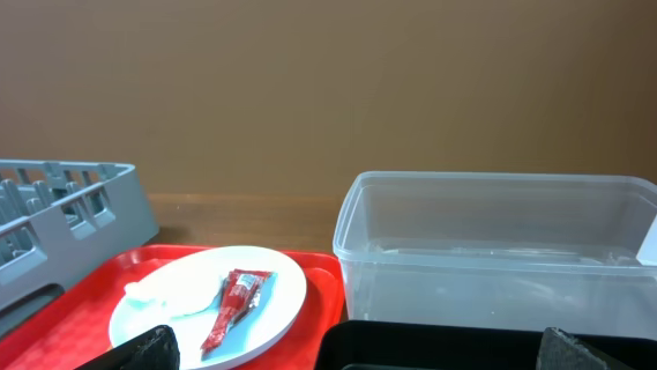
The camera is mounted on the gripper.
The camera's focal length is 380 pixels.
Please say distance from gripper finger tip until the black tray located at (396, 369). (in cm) About 23.9 cm
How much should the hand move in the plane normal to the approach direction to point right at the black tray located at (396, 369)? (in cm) Right by 3.1 cm; down by 18.0 cm
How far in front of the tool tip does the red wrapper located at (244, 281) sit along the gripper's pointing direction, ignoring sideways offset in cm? About 25.8 cm
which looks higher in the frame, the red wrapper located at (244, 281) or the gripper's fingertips The red wrapper located at (244, 281)
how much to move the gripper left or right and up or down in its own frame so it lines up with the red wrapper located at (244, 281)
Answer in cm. Left by 12.3 cm; down by 16.7 cm
